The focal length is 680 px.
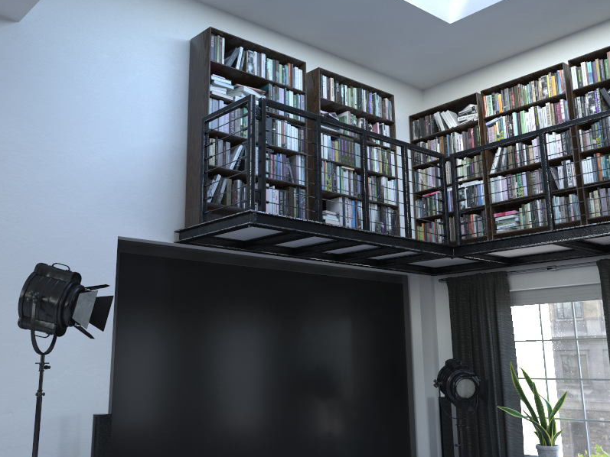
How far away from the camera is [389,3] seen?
18.9ft

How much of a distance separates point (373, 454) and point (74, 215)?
11.7ft

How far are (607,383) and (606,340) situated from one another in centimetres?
36

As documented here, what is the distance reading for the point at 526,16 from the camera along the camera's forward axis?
19.8ft

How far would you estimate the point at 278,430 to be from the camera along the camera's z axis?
5.68 metres

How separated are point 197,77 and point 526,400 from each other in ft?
13.1

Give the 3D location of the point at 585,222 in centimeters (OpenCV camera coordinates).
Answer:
(237, -5, 585)

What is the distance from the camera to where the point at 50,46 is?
4682 mm

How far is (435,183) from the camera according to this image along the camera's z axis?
704 centimetres

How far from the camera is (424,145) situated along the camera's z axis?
7182mm

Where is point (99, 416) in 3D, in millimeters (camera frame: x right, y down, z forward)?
(-1304, 1188, 4305)

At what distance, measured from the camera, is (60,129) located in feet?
15.2

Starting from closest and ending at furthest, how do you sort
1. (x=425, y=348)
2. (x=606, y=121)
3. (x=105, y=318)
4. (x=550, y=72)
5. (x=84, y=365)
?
(x=105, y=318) < (x=84, y=365) < (x=606, y=121) < (x=550, y=72) < (x=425, y=348)

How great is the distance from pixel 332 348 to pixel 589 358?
223cm

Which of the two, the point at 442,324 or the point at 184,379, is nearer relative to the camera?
the point at 184,379

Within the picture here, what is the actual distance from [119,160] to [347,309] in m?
2.65

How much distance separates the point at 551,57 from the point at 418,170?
5.56ft

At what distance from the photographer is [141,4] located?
526 cm

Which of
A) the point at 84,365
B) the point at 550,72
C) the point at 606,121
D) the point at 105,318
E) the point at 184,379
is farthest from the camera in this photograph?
the point at 550,72

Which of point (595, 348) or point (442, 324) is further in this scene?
point (442, 324)

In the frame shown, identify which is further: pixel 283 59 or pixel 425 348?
pixel 425 348

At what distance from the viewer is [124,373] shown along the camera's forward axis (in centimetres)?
483

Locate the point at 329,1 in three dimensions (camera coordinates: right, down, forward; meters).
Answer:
(0.21, -1.93, 5.70)
